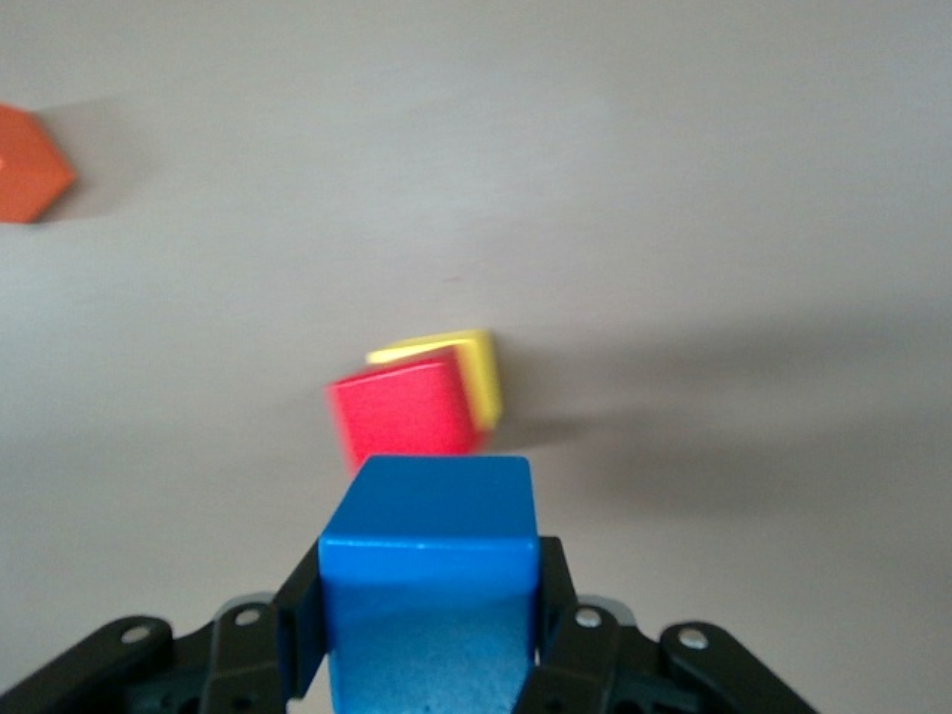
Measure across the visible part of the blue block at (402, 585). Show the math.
True size ≈ 4.8 cm
Edges: (323, 585), (536, 585)
Size in pixels = 536 - 323 = 213 px
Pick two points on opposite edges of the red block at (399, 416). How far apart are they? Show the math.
True size ≈ 5.5 cm
Edges: (340, 433), (465, 398)
Size in pixels = sqrt((465 - 340)^2 + (433 - 398)^2) = 130 px
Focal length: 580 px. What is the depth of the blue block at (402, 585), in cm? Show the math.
Distance = focal length * true size / size in pixels = 580 * 4.8 / 213 = 13.1 cm
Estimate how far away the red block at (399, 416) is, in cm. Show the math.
Distance = focal length * true size / size in pixels = 580 * 5.5 / 130 = 24.5 cm
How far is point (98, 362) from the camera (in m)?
0.364
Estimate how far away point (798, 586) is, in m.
0.318
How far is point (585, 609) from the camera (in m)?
0.116
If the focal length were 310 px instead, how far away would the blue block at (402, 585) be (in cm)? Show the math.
Distance = focal length * true size / size in pixels = 310 * 4.8 / 213 = 7.0 cm
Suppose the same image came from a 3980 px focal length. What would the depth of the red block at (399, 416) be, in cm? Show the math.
Distance = focal length * true size / size in pixels = 3980 * 5.5 / 130 = 168.4 cm
